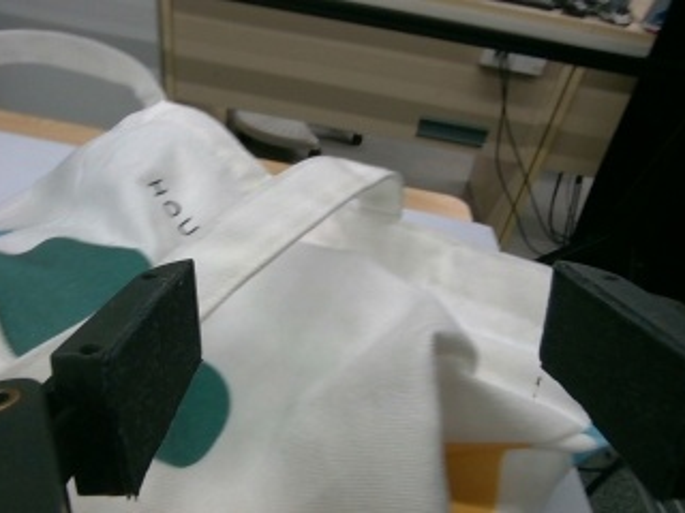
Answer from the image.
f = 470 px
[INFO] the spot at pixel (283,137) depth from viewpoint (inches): 75
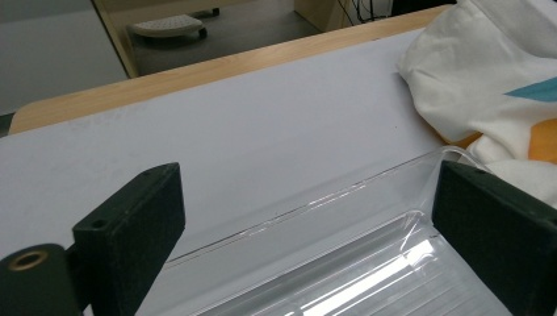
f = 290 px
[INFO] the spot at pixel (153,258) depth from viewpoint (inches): 3
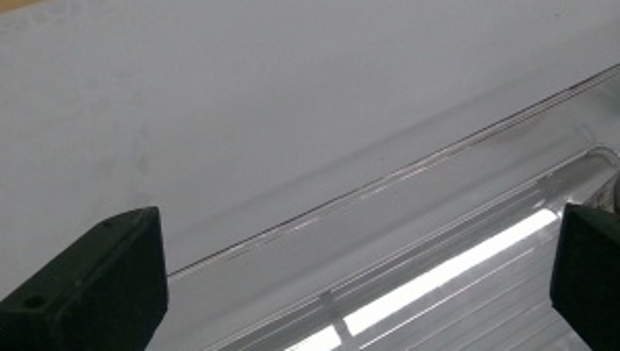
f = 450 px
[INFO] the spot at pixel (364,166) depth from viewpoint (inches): 9
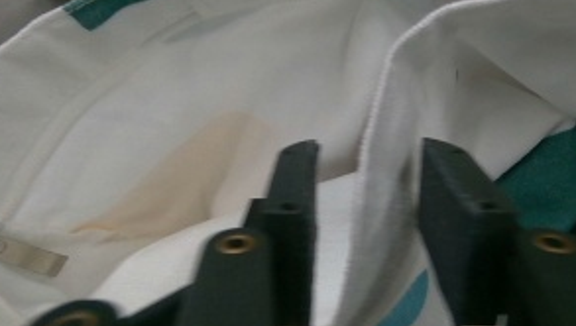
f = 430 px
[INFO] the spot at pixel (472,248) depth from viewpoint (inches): 3
